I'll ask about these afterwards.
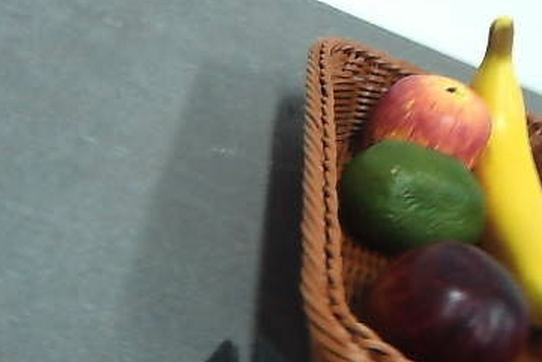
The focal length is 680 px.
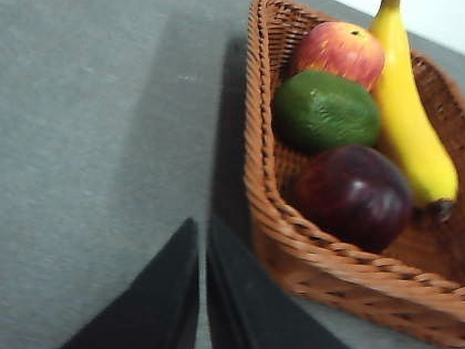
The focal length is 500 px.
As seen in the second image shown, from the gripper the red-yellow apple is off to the right.
